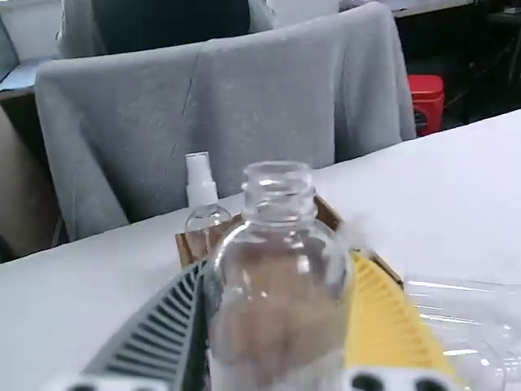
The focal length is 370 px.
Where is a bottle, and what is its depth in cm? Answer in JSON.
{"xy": [279, 274], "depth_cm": 9.5}
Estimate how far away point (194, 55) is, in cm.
42.1
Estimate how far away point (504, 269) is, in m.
0.355
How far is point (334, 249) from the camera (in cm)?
10.5
